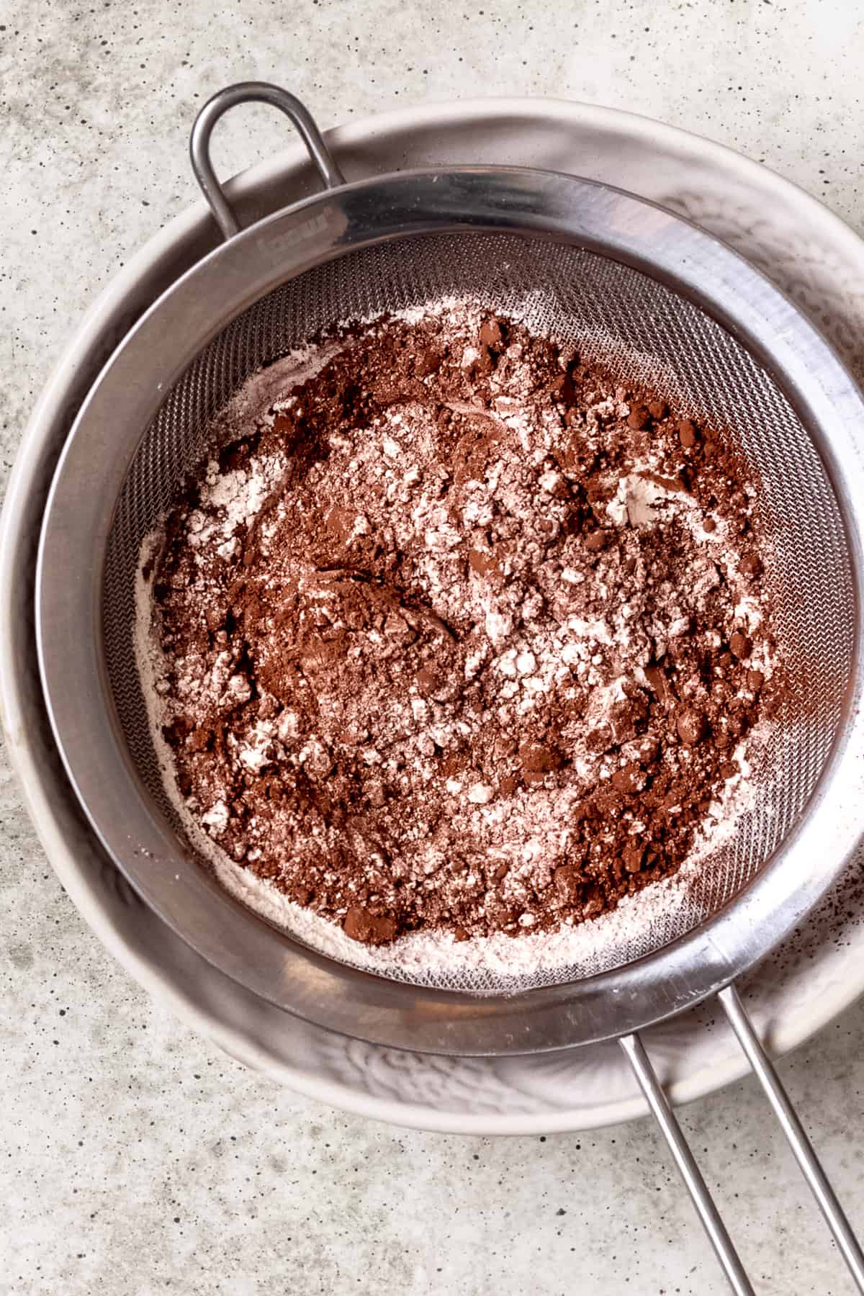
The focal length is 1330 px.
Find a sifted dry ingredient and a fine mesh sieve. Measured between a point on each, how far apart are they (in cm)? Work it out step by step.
Sifted dry ingredient: pixel (461, 634), depth: about 31.6 cm
Fine mesh sieve: pixel (641, 356), depth: about 32.8 cm
Difference across the image: about 8.2 cm
Depth difference = 32.8 - 31.6 = 1.2 cm
Straight-line distance = sqrt(difference across the image^2 + depth difference^2) = sqrt(8.2^2 + 1.2^2) = 8.3 cm
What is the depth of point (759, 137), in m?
0.34
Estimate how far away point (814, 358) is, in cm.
30.4
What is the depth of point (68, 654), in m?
0.31
